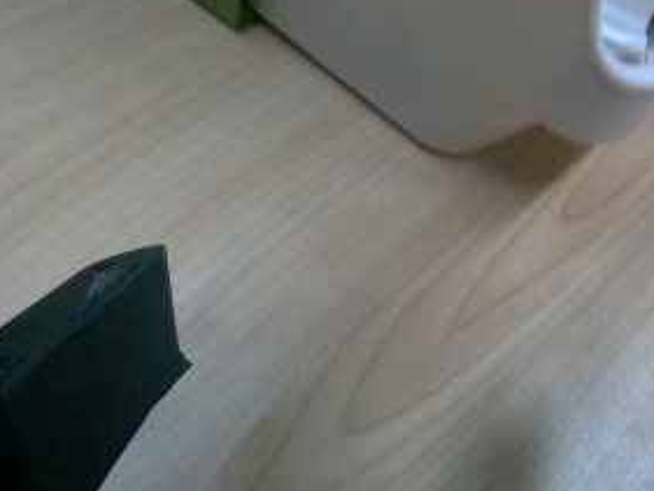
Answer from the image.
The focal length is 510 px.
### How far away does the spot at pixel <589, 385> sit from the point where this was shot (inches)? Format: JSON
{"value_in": 4.7}

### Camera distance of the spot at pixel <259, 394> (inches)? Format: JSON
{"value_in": 4.9}

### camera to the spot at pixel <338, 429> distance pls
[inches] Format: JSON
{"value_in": 4.7}

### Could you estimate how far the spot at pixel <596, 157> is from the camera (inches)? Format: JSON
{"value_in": 6.3}

